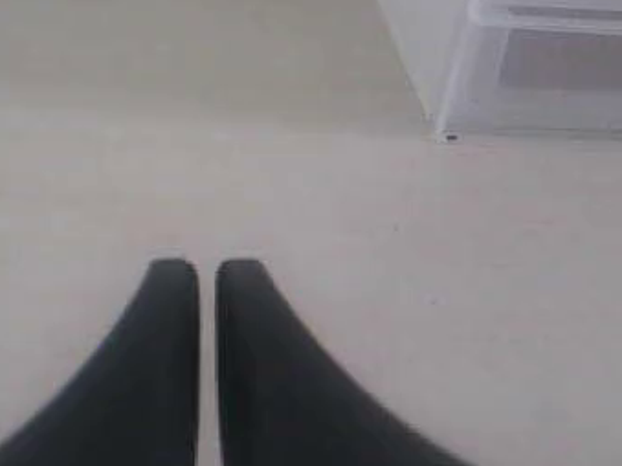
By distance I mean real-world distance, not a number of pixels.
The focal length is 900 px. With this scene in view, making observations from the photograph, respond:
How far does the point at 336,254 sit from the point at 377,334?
0.049 m

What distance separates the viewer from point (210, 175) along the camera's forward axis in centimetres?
44.5

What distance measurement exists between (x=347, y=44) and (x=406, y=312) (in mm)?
235

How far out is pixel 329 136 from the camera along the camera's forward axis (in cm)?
48.8

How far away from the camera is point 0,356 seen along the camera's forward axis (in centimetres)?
33.7

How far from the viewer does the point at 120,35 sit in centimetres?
53.9

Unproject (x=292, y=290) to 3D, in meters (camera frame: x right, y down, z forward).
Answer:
(-0.008, 0.024, 0.391)

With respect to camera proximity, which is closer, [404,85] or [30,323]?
[30,323]

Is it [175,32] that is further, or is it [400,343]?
[175,32]

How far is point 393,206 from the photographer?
45.0 cm

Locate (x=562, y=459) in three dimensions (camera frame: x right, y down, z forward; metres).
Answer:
(0.088, 0.079, 0.350)

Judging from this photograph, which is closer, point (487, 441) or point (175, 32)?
point (487, 441)

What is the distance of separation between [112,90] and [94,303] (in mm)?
165

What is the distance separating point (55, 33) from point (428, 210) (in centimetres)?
25.0

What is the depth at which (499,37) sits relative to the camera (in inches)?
18.45

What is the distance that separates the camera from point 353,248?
0.420 m

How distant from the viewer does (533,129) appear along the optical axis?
513mm

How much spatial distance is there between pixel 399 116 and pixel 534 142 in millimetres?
75

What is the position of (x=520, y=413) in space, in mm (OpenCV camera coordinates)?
(77, 66, 362)

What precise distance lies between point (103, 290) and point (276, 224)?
0.091m

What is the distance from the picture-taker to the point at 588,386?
1.248 ft
